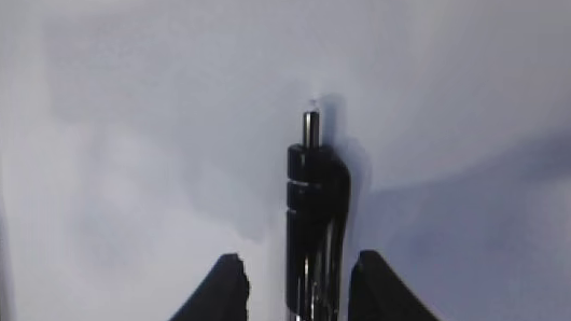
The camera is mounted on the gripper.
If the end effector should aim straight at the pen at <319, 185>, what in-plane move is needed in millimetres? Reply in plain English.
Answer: I'd say 7mm to the right and 13mm up.
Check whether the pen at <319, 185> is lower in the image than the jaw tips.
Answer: No.
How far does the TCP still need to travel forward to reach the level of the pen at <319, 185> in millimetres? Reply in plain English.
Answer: It's 15mm.
